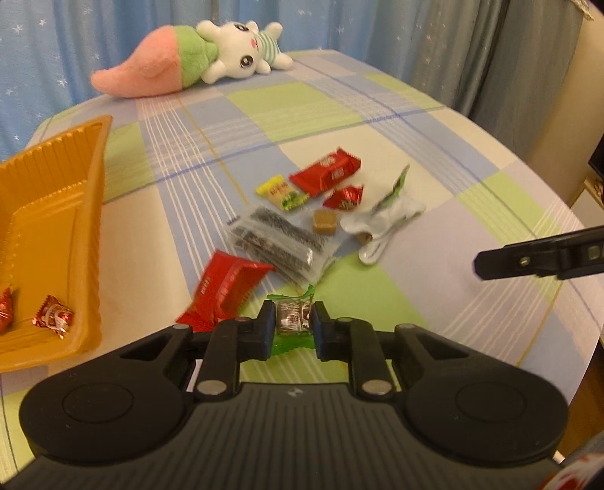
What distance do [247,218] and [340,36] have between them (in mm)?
859

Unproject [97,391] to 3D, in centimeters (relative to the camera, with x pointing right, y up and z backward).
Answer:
(-4.8, -3.7, -4.8)

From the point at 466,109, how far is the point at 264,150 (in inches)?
51.77

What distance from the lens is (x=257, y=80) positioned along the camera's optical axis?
1.535 ft

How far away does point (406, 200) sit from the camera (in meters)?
0.258

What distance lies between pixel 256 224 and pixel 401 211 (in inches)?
5.11

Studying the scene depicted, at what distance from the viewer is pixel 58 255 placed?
0.207m

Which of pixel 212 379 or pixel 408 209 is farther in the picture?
pixel 408 209

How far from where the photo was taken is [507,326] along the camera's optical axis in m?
0.187

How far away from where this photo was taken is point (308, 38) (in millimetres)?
655

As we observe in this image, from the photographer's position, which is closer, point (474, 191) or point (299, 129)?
point (474, 191)

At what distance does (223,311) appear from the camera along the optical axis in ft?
0.556

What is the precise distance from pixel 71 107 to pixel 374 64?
3.196 ft

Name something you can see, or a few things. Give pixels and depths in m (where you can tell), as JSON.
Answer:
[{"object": "ribbed orange plastic tray", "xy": [49, 234]}, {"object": "red rectangular wafer packet", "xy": [326, 172], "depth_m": 0.260}, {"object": "pink-and-green carrot", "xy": [196, 56], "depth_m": 0.380}, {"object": "brown unwrapped cube", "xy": [324, 222], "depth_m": 0.240}, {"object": "checked pastel bedsheet", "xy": [433, 188], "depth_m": 0.295}, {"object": "small yellow sachet", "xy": [281, 192], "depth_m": 0.260}]

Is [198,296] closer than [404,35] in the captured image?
Yes

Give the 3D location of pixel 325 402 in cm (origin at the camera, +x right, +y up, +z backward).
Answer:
(0.7, -3.7, -5.5)

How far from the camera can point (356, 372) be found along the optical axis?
0.218 feet

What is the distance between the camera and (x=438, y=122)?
408 mm
